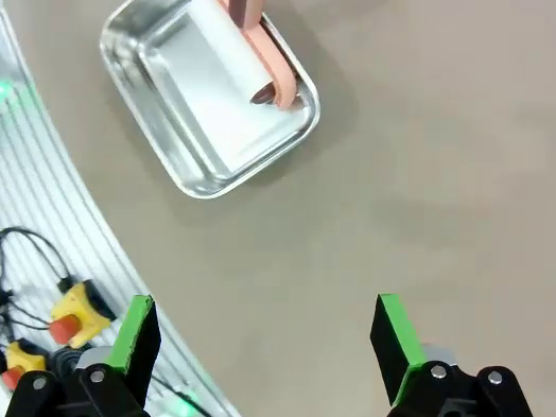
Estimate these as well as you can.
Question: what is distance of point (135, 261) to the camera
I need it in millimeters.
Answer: I'd say 374 millimeters.

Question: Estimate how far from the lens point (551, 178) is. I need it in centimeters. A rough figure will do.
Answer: 29 centimeters from the camera.

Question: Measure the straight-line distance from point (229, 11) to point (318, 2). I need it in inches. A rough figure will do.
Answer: About 4 inches.

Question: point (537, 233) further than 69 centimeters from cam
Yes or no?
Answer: No

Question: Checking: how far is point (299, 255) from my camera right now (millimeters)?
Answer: That's 344 millimeters.

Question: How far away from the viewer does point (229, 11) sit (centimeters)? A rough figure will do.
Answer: Around 25 centimeters.

